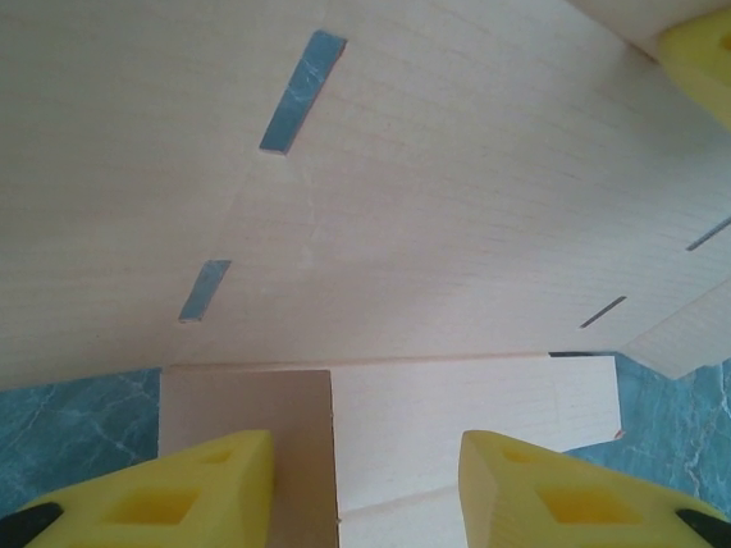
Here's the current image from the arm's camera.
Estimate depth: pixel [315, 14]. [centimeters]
6.3
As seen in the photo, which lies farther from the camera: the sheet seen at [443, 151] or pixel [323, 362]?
pixel [323, 362]
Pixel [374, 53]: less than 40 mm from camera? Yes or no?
no
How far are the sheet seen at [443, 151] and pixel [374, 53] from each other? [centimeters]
2.5
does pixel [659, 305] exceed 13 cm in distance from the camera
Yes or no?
yes
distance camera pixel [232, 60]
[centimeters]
6.4
